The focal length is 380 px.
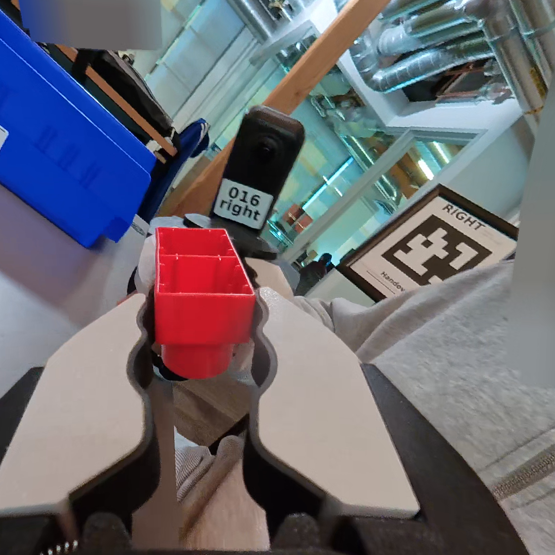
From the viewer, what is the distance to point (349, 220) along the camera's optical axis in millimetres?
4786

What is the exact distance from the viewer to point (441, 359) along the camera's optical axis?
0.998 ft

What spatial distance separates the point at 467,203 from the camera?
0.96 metres

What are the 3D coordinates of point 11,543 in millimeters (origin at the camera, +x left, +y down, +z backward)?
(40, 40, -46)

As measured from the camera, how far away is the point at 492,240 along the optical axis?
35.78 inches

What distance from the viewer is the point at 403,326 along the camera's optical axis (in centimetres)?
37.9

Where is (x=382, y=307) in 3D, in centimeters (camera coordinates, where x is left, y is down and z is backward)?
(-10.6, 3.7, -43.3)

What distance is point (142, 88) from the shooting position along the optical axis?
155.7 cm

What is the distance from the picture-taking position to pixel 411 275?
89.9 centimetres

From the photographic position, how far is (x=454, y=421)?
0.26 metres

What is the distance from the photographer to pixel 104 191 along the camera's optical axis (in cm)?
35.2
